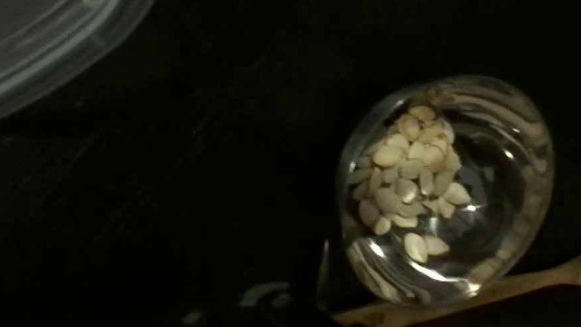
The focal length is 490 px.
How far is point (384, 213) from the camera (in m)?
0.272
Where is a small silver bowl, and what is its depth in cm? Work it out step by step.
Pixel: (499, 206)
Opposite edges: (436, 80), (457, 302)
Apparent size = √((457 - 436)² + (302 - 80)²) = 223 px
Real size ≈ 11.8 cm
Depth = focal length · real size / apparent size = 490 · 11.8 / 223 = 25.9 cm
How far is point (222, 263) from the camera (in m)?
0.271
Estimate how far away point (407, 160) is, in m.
0.267
